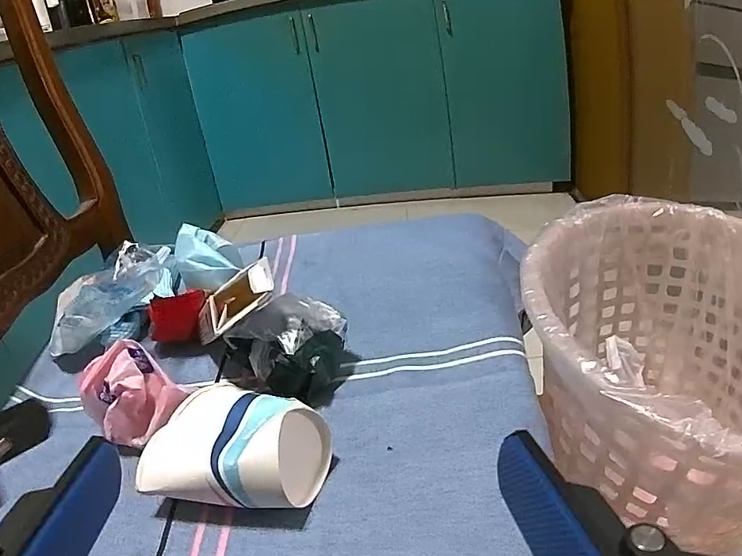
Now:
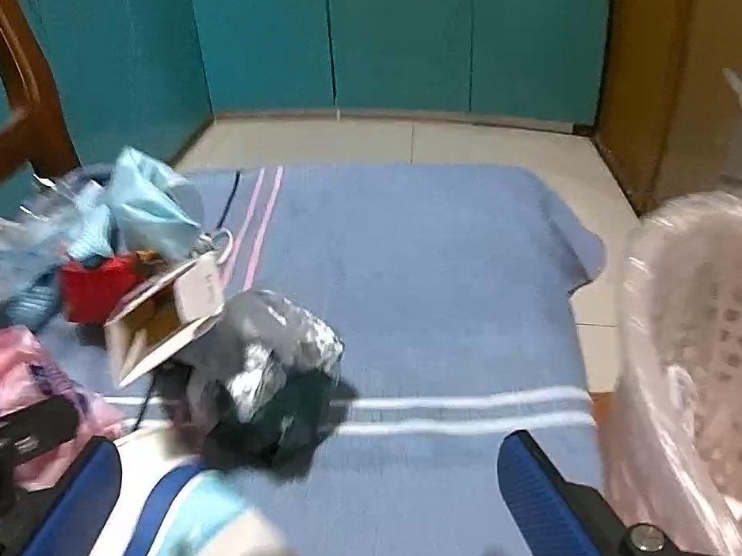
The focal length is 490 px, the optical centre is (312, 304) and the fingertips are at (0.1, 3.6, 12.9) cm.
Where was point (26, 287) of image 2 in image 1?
[114, 322]
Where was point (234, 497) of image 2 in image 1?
[286, 400]
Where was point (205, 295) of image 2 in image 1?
[265, 278]
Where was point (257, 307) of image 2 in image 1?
[291, 301]
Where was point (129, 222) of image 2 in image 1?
[191, 272]
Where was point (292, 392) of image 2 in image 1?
[316, 343]
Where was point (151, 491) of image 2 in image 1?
[233, 404]
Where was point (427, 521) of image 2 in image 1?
[411, 418]
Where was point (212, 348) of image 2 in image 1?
[265, 322]
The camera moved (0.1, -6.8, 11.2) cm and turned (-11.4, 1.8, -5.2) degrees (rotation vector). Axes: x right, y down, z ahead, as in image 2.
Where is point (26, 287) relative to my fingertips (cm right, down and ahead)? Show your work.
In image 1: (114, 322)
Lens distortion: significant, but it mostly cancels in the depth
With the camera's turn undone = (114, 322) rotated by (11.4, -1.8, 5.2) degrees = (96, 204)
Shift in y = 204 - 287 = -83 px
Pixels from centre = 204 - 304 = -100 px
Depth = (focal length * move down - pixels from centre * move ahead) / shift = (490 * (-6.8) - (-100) * 11.2) / (-83) = (-3332 - (-1120)) / (-83) = -2212 / (-83) = 26.7 cm
Right of the camera ≈ -17.8 cm
Down from the camera ≈ -1.0 cm
Offset = (right, down, depth) - fingertips = (-17.8, -1.0, 26.7) - (0.1, 3.6, 12.9) = (-17.9, -4.6, 13.8) cm
Between the fingers? no
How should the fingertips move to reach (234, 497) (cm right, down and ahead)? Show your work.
In image 1: (286, 400)
Lens distortion: small
With the camera's turn undone = (286, 400) rotated by (11.4, -1.8, 5.2) degrees = (267, 298)
Shift in y = 298 - 497 = -199 px
Pixels from centre = 298 - 304 = -6 px
Depth = (focal length * move down - pixels from centre * move ahead) / shift = (490 * (-6.8) - (-6) * 11.2) / (-199) = (-3332 - (-67.2)) / (-199) = -3264.8 / (-199) = 16.4 cm
Right of the camera ≈ -2.8 cm
Down from the camera ≈ 6.9 cm
Offset = (right, down, depth) - fingertips = (-2.8, 6.9, 16.4) - (0.1, 3.6, 12.9) = (-2.9, 3.3, 3.5) cm
Between the fingers? no
